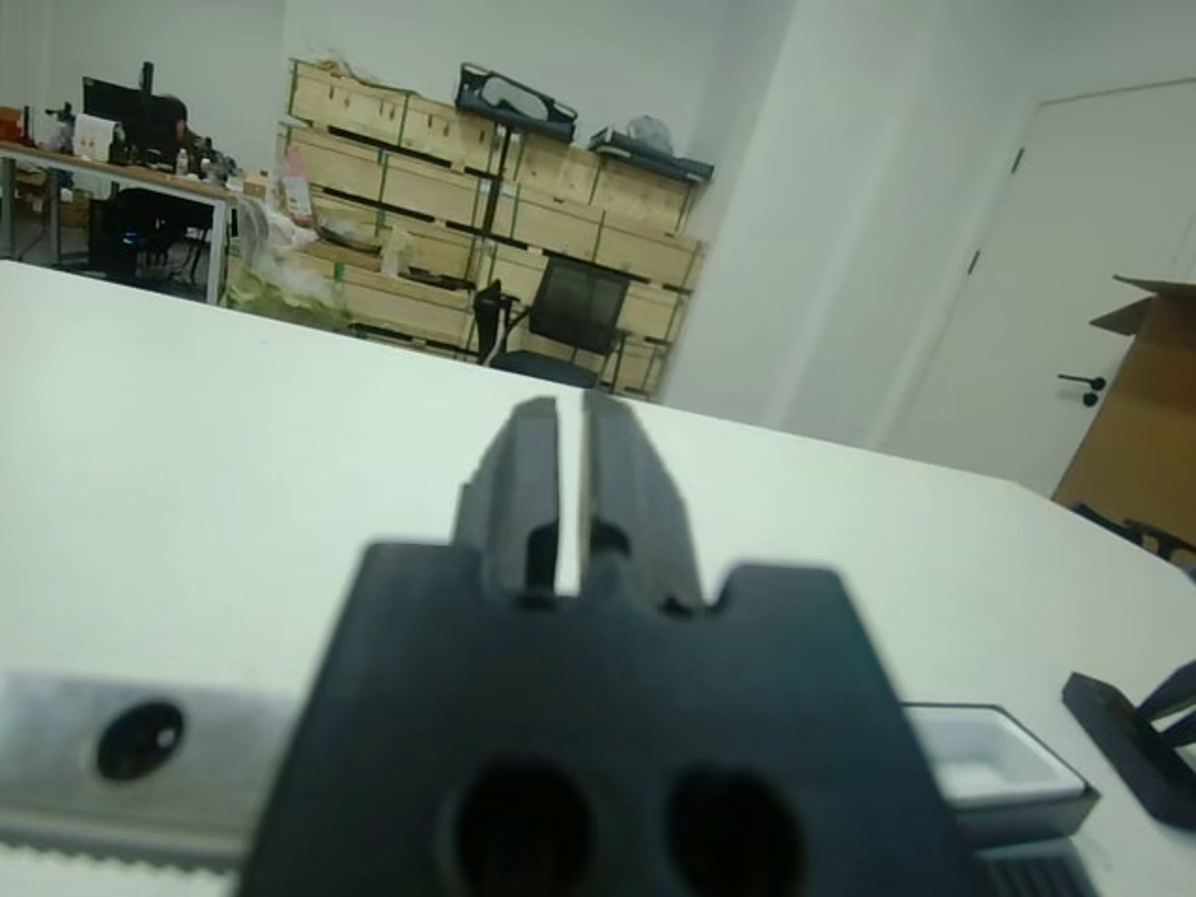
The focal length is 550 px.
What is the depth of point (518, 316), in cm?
249.6
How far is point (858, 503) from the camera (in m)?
0.545
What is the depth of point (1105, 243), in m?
1.958
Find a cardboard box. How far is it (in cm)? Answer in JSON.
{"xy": [1140, 402], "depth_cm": 159.2}
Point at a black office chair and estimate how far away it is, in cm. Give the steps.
Location: (567, 311)
Edge pixels: (472, 307), (618, 330)
Span in the image = √((618 − 472)² + (330 − 307)²) = 148 px
True span ≈ 66.5 cm
Depth = focal length × true span ÷ span in the image = 550 × 66.5 ÷ 148 = 247.1 cm
